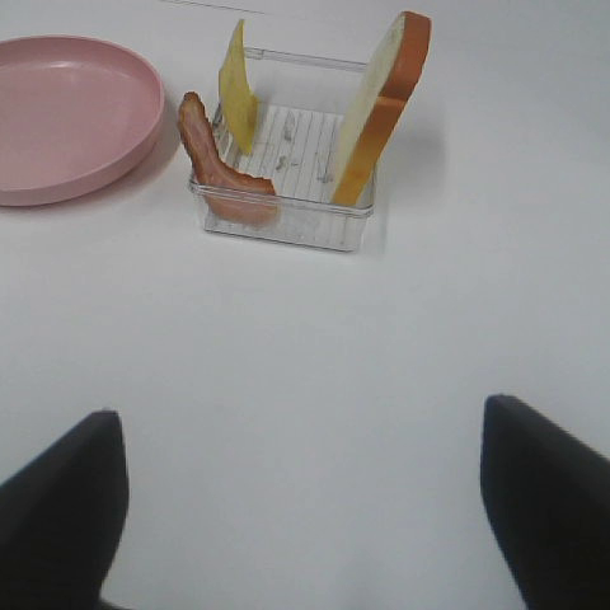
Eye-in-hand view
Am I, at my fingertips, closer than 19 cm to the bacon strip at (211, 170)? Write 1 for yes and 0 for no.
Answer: 0
